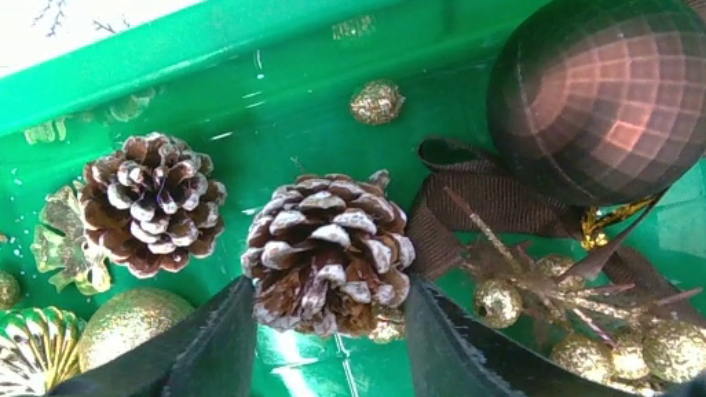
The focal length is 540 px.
Drawing a vertical divider line midway between the brown pine cone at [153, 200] and the brown faceted ball, which side of it is the brown pine cone on, right or left?
1) right
2) left
2)
From the camera's angle, does the brown faceted ball head right if it's pushed away from the brown pine cone?
1) no
2) yes
2)
